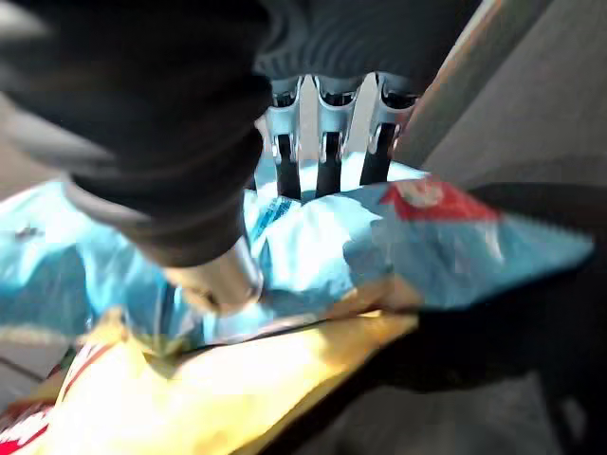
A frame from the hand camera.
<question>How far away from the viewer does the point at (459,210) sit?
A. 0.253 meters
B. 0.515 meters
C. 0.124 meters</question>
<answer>C</answer>
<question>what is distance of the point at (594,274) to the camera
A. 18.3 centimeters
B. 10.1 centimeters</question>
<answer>B</answer>
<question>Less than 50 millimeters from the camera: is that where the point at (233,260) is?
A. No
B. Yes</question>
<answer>A</answer>
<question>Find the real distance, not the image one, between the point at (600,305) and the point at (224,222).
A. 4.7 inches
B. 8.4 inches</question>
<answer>A</answer>
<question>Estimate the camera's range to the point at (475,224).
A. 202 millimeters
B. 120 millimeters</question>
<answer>B</answer>
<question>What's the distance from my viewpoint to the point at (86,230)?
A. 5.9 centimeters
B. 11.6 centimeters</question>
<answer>B</answer>
